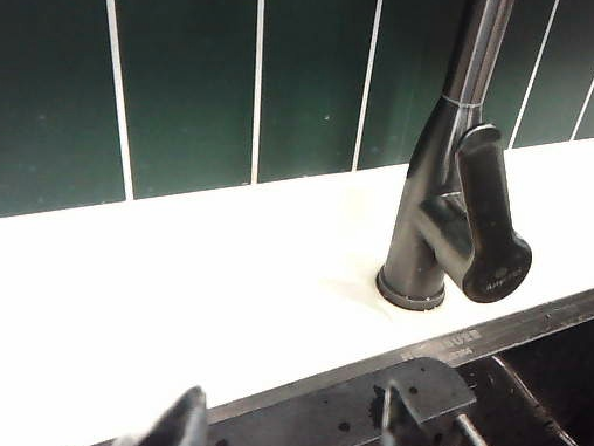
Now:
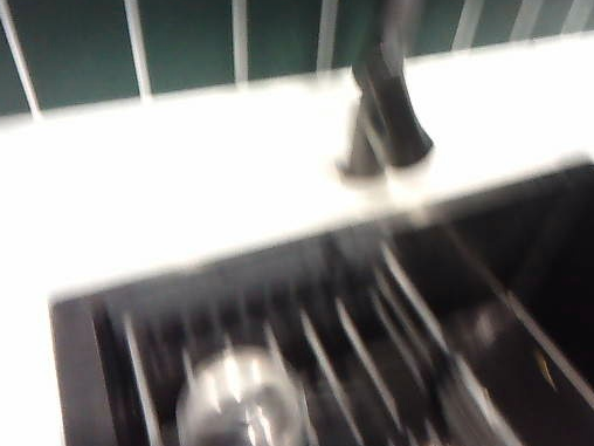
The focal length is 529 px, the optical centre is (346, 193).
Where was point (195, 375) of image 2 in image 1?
out of view
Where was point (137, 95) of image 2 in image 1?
[121, 199]
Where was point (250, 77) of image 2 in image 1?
[268, 178]
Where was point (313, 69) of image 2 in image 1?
[349, 167]
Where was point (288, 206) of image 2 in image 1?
[318, 347]
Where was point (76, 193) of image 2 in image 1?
[24, 333]
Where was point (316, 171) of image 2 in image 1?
[351, 295]
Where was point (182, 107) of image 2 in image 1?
[180, 212]
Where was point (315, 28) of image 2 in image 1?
[350, 116]
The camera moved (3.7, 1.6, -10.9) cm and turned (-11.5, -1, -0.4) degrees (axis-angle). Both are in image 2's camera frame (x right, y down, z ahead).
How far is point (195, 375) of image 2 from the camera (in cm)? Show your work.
Match in image 1: out of view, so can't triangulate
Depth by eye ≈ 38.5 cm
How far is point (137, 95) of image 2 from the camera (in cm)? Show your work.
Match in image 1: (121, 199)
Lens distortion: small
Corrected for the turn = (121, 199) rotated by (11.5, 1, 0.4) degrees = (128, 90)
Disparity in x = 128 − 137 = -9 px, too small to triangulate
Depth by eye ≈ 43.4 cm
